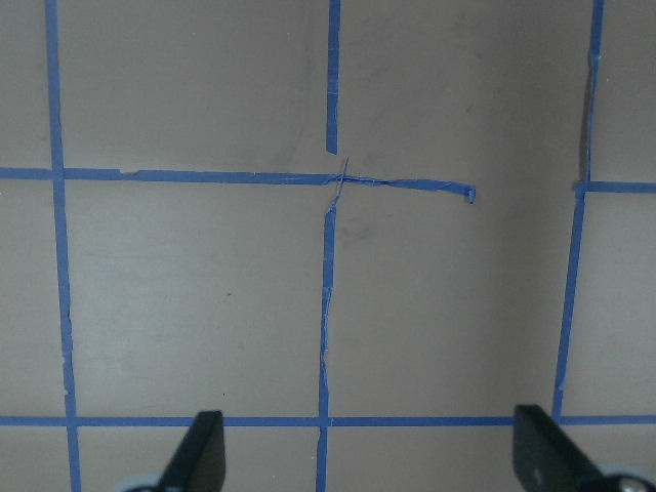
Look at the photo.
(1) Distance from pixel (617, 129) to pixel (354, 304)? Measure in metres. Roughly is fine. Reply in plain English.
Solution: The real-world distance between pixel (354, 304) and pixel (617, 129) is approximately 0.30 metres.
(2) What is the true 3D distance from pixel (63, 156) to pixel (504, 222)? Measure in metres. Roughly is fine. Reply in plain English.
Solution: A straight line from pixel (63, 156) to pixel (504, 222) would be 0.41 metres long.
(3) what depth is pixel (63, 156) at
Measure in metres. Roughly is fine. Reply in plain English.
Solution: The camera's distance to pixel (63, 156) comes out to 0.42 metres.
